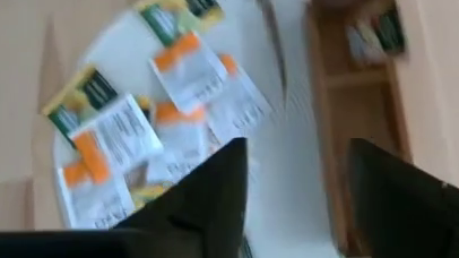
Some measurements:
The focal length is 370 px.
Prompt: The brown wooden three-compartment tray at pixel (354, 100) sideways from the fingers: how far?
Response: right by 7.8 cm

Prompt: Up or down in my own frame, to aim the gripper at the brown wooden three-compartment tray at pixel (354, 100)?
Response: down

